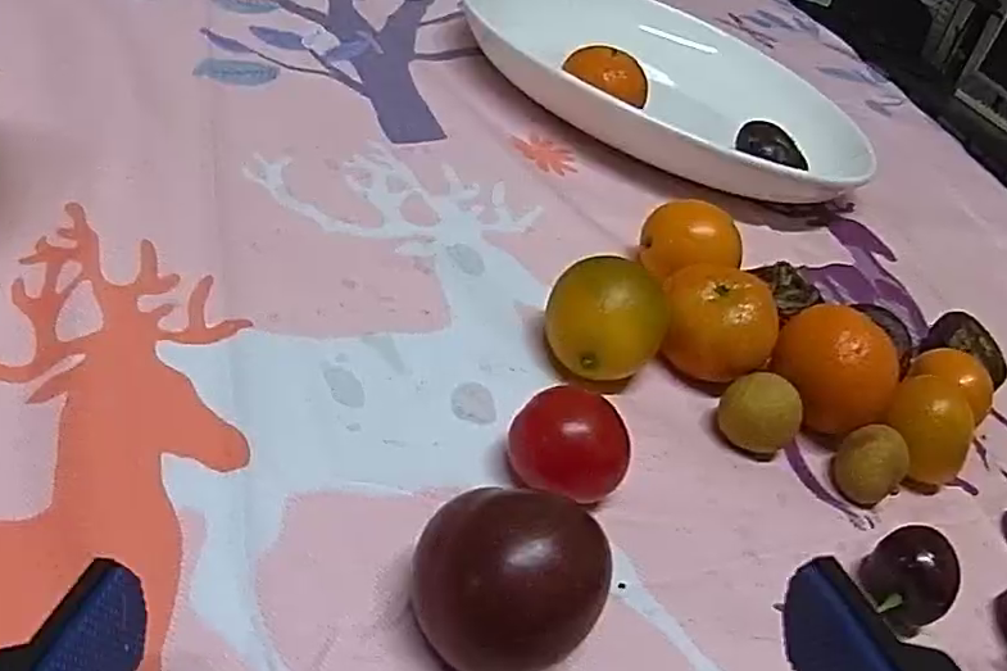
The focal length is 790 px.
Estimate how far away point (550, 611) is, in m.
0.14
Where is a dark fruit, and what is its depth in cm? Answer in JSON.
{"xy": [512, 567], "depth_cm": 14.4}
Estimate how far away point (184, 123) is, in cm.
28.3
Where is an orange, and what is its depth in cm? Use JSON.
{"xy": [833, 353], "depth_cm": 23.5}
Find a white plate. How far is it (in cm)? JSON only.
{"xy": [704, 81], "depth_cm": 48.8}
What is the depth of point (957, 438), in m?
0.23
